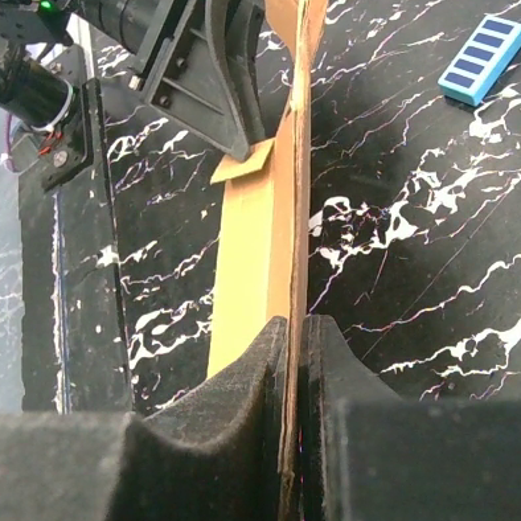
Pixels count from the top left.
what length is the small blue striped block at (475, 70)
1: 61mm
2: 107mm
1
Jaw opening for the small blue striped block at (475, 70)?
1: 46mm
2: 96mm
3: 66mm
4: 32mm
4
